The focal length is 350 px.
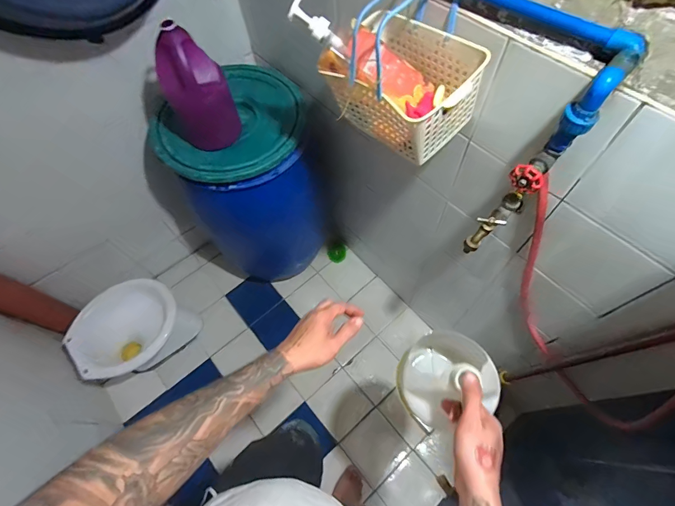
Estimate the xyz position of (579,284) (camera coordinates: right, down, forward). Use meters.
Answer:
(0.492, 0.063, 0.707)

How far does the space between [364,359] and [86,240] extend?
1208 mm

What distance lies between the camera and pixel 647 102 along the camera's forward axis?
1.449 ft

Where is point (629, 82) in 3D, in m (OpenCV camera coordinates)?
(0.376, -0.219, 0.447)

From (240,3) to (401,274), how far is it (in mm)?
1081

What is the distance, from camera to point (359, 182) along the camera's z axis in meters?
1.314

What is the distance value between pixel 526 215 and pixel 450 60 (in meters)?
0.329

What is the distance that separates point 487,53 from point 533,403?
3.985 ft

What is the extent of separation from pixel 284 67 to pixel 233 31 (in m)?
0.225

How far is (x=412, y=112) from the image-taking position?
585mm

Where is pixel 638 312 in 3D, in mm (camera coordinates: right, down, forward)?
(544, 107, 629)

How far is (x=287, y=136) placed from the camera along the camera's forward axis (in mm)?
962

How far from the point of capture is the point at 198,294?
1597mm

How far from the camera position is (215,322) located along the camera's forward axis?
1579 millimetres

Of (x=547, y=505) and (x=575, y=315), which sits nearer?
(x=575, y=315)

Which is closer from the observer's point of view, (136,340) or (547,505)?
(547,505)

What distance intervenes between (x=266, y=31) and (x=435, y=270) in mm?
1014

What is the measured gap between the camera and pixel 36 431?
124.0cm

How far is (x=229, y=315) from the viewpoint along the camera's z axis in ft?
5.213

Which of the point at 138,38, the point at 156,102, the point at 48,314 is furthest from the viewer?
the point at 48,314

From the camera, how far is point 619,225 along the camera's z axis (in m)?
0.577

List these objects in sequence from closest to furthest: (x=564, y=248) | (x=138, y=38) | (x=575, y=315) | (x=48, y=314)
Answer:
(x=564, y=248) → (x=575, y=315) → (x=138, y=38) → (x=48, y=314)

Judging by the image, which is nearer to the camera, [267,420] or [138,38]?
[138,38]
